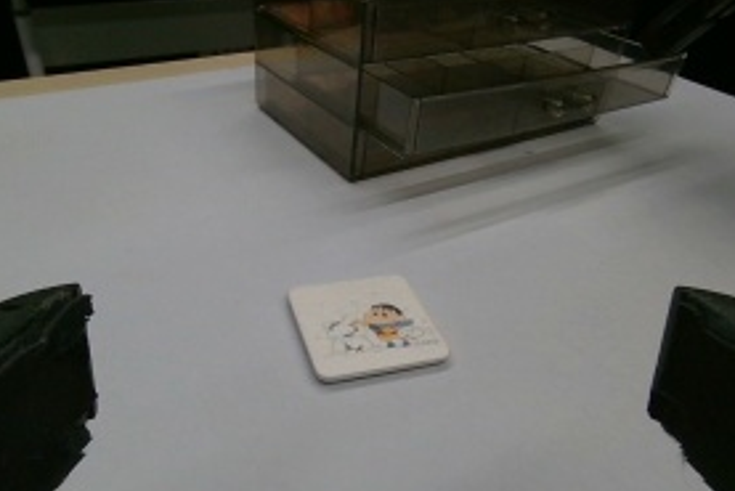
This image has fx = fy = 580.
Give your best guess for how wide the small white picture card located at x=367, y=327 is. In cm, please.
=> ~5 cm
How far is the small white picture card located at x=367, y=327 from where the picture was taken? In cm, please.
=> ~25 cm
